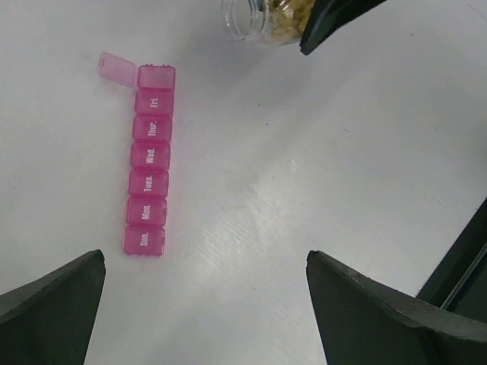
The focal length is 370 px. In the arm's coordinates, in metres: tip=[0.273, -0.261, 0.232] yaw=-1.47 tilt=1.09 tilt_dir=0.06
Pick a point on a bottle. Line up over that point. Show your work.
Bottle: at (272, 17)
Where the gripper would land: (190, 278)
Offset right in the picture ≈ 0.051 m
Offset up in the picture ≈ 0.176 m
Picture right, in the arm's axes = (cos(yaw), sin(yaw)) = (cos(-1.47), sin(-1.47)) = (0.101, -0.995)
Picture up, in the arm's axes = (-sin(yaw), cos(yaw)) = (0.995, 0.101)
Move = offset right × picture right + offset up × picture up = 0.051 × (0.101, -0.995) + 0.176 × (0.995, 0.101) = (0.180, -0.033) m
New position = tip + move = (0.273, -0.261) + (0.180, -0.033) = (0.453, -0.294) m
Length of the move = √(0.180² + (-0.033)²) = 0.183 m
Lined up before moving (within 0.02 m)? 0.183 ≥ 0.02, so no
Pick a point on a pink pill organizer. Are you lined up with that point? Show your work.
Pink pill organizer: at (154, 81)
Where the gripper would land: (190, 278)
Offset right in the picture ≈ -0.040 m
Offset up in the picture ≈ 0.201 m
Picture right, in the arm's axes = (cos(yaw), sin(yaw)) = (cos(-1.47), sin(-1.47)) = (0.101, -0.995)
Picture up, in the arm's axes = (-sin(yaw), cos(yaw)) = (0.995, 0.101)
Move = offset right × picture right + offset up × picture up = -0.040 × (0.101, -0.995) + 0.201 × (0.995, 0.101) = (0.196, 0.060) m
New position = tip + move = (0.273, -0.261) + (0.196, 0.060) = (0.469, -0.201) m
Length of the move = √(0.196² + 0.060²) = 0.205 m
Lined up (within 0.02 m)? 0.205 ≥ 0.02, so no
